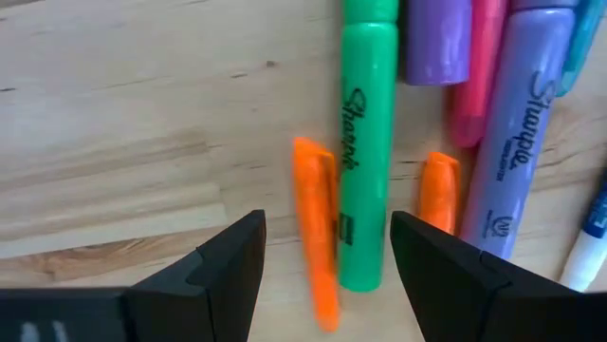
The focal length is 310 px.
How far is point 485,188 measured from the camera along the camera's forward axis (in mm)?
103

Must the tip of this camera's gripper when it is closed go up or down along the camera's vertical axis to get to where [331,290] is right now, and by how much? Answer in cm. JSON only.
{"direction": "down", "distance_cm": 2.8}

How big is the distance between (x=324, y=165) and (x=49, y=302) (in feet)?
0.271

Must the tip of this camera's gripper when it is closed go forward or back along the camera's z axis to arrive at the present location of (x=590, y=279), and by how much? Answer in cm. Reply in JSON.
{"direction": "forward", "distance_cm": 2.2}

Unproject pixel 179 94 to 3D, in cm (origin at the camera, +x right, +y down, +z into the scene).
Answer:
(-4.4, -2.8, 10.6)

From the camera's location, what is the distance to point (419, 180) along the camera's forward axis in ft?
0.393

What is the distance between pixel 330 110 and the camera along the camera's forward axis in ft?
0.359

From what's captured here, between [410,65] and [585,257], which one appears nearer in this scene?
[410,65]

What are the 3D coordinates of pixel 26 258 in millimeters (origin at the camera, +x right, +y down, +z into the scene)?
(-118, 36, 129)

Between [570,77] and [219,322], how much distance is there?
124 millimetres

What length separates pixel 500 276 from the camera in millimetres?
64

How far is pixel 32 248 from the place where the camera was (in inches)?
4.99

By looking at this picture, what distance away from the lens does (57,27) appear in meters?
0.097

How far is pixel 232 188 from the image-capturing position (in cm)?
11.9

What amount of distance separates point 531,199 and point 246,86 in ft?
0.399

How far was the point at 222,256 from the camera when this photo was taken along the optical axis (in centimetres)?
7.0

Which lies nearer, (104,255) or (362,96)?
(362,96)

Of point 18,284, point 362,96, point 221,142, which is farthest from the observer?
point 18,284

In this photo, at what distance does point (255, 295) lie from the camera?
0.095m

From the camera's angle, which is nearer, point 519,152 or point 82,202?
point 519,152

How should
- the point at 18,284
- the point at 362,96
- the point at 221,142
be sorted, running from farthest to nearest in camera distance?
the point at 18,284 > the point at 221,142 > the point at 362,96

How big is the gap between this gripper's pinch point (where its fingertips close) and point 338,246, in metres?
0.009

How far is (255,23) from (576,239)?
0.518 feet

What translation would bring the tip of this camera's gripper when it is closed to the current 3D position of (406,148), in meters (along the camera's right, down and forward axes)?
(0.028, -0.029, 0.006)

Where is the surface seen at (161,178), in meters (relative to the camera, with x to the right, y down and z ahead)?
(-0.055, 0.001, 0.117)

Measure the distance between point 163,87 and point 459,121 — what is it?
0.102 meters

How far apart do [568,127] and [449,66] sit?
0.063 metres
